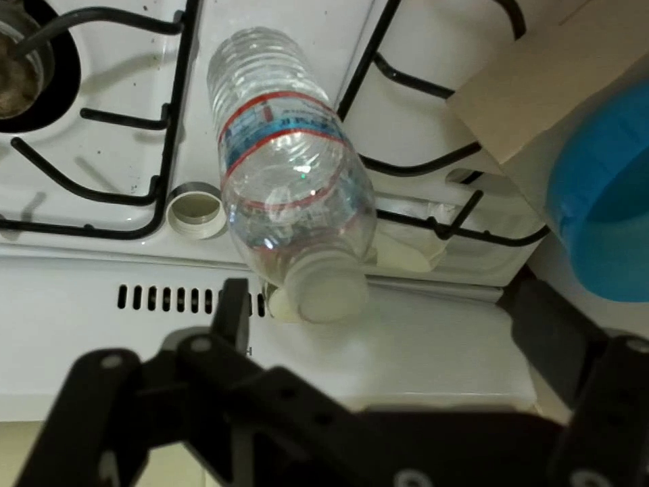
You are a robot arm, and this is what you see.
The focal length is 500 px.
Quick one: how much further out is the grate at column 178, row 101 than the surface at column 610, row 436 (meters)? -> Roughly 0.231 meters
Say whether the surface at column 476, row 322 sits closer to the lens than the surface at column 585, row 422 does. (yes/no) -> No
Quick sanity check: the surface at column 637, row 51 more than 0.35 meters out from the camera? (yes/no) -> No
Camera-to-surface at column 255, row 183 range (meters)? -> Roughly 0.188 meters
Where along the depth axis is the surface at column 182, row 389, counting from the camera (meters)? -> Roughly 0.109 meters
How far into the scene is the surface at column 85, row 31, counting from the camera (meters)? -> Roughly 0.293 meters
